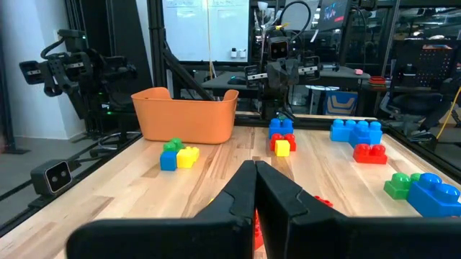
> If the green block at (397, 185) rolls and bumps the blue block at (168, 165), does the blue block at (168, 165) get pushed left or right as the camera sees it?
Left.
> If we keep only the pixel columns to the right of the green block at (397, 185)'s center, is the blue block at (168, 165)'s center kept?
No.
